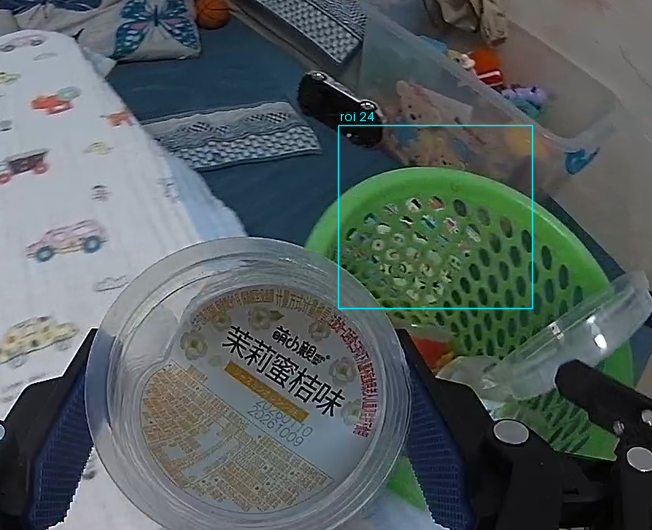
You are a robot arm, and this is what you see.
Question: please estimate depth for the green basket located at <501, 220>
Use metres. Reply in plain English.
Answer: Looks like 0.406 m.

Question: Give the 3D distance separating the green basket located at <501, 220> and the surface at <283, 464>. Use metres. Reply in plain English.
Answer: About 0.356 m, straight-line.

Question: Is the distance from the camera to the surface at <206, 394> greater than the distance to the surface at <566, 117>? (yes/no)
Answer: No.

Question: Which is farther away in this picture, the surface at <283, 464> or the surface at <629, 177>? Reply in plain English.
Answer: I think the surface at <629, 177>.

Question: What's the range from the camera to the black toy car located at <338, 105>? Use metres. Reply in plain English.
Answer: 0.848 m.

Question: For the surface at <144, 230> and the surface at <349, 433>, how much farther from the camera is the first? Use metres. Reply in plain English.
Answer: 0.196 m.

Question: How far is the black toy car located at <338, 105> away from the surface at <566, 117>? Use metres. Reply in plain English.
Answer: I'd say 0.443 m.

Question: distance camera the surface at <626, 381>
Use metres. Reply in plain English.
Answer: The depth is 0.310 m.

